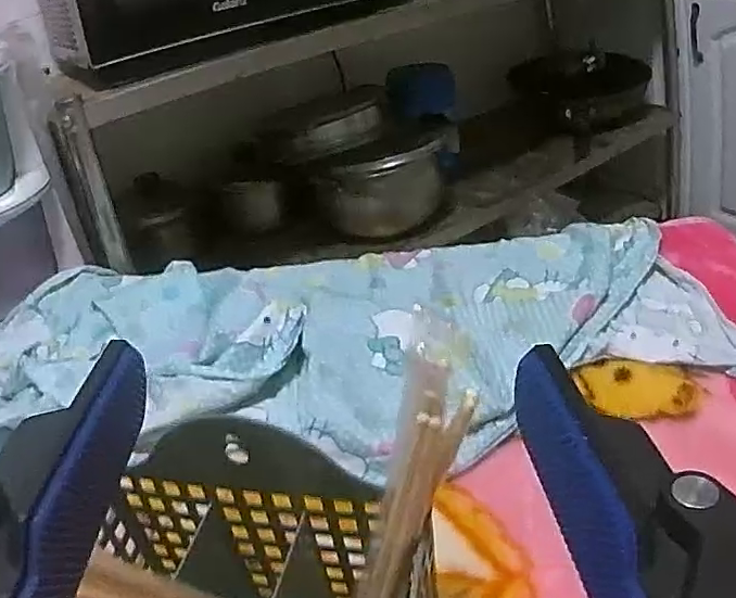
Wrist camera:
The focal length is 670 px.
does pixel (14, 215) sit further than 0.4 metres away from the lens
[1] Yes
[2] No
[1]
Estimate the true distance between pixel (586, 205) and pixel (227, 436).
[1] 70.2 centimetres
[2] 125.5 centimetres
[2]
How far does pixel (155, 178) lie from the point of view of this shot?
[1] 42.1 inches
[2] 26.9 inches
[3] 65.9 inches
[1]
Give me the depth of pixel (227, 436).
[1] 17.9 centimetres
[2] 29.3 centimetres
[2]
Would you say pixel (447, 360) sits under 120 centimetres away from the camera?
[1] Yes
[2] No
[1]
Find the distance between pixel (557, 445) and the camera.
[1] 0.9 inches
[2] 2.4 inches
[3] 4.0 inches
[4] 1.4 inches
[3]
